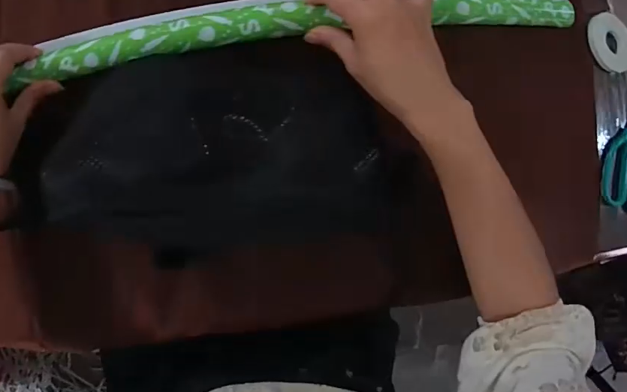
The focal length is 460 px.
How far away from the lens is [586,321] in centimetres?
32.4

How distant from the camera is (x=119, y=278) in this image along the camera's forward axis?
0.351m

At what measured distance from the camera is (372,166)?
0.369 m

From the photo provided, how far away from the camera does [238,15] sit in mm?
340

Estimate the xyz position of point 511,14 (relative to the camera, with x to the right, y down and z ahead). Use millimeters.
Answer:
(186, -167, 373)

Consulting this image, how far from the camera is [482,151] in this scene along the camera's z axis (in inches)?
12.66

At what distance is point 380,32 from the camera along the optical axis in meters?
0.302

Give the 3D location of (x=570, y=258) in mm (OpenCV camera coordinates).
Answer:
(281, 60, 441)

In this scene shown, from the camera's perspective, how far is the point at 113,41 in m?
0.326

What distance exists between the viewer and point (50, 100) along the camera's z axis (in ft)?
1.079

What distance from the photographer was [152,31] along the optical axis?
331mm

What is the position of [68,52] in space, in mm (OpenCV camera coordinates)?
(-191, -120, 321)
